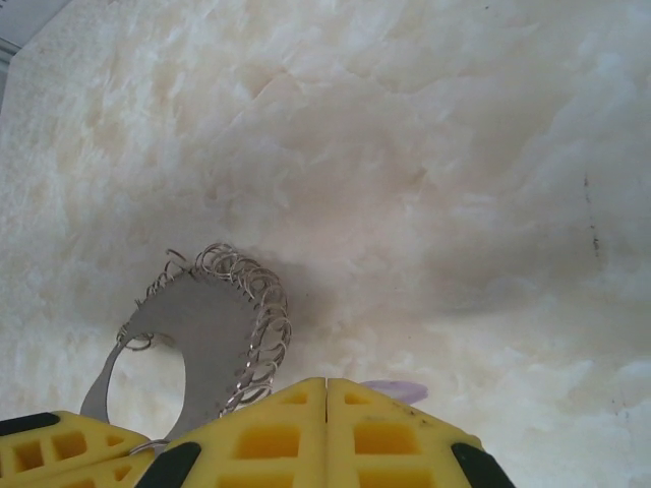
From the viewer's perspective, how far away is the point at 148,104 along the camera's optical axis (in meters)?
0.365

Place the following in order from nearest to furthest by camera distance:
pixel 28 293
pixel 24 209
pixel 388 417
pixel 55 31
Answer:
pixel 388 417, pixel 28 293, pixel 24 209, pixel 55 31

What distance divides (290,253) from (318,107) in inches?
3.53

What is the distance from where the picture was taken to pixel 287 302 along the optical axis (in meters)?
0.230

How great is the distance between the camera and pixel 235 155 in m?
0.279

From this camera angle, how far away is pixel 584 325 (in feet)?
0.479

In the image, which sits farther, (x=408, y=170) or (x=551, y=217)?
(x=408, y=170)

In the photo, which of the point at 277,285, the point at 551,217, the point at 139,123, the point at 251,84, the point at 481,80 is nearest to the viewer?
the point at 551,217

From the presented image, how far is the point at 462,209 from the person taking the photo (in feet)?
0.589

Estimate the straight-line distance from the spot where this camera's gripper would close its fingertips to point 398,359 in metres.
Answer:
0.100

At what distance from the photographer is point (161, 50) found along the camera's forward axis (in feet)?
1.206

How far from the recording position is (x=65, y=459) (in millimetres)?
146

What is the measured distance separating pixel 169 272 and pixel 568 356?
0.260 metres

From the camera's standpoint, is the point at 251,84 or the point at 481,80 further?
the point at 251,84

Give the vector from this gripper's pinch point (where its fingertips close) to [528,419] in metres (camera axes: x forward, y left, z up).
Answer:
(0.058, -0.077, -0.030)

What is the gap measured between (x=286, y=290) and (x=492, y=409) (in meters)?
0.122

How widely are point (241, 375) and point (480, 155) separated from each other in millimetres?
152

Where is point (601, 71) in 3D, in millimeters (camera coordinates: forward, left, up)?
(156, -109, 70)

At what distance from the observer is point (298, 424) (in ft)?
0.230

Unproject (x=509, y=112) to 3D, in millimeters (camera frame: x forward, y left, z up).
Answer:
(174, -80, 60)

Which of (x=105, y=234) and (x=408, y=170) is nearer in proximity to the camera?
(x=408, y=170)

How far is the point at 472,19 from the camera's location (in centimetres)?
19.1

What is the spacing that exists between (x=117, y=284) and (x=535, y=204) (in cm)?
32.7

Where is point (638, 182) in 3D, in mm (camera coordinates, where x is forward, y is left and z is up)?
(143, -113, 24)

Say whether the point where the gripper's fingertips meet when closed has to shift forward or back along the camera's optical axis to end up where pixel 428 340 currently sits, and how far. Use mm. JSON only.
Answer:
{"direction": "forward", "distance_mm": 86}

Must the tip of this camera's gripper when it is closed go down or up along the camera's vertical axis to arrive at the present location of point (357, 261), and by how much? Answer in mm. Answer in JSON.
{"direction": "up", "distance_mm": 28}

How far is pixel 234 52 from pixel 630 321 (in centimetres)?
29.5
